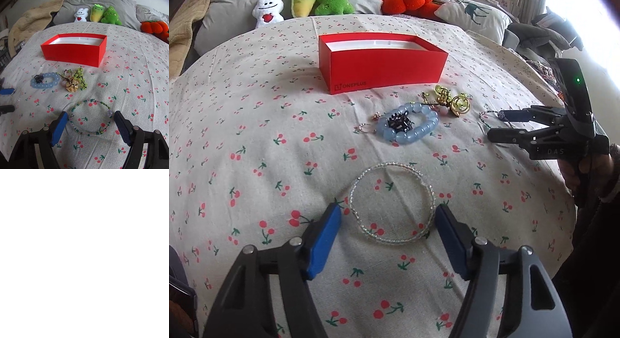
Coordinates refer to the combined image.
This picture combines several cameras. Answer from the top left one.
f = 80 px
What is the distance between the camera and pixel (x=30, y=129)? Tell me briefly. The camera's distance to pixel (x=30, y=129) comes out to 94 mm.
If you measured straight from pixel (x=47, y=131) to pixel (x=92, y=49) with a ruler, what would you get? Tell me briefly. The estimated distance from pixel (x=92, y=49) to pixel (x=47, y=131) is 159 mm.
Of pixel (x=92, y=49) and pixel (x=53, y=112), which has the smaller depth? Use a full sentence. Of pixel (x=92, y=49) and pixel (x=53, y=112), the one in front from the camera's view is pixel (x=53, y=112).
what depth is pixel (x=100, y=153) at
Use a full sentence. From where the picture was taken, pixel (x=100, y=153) is about 70 mm away.
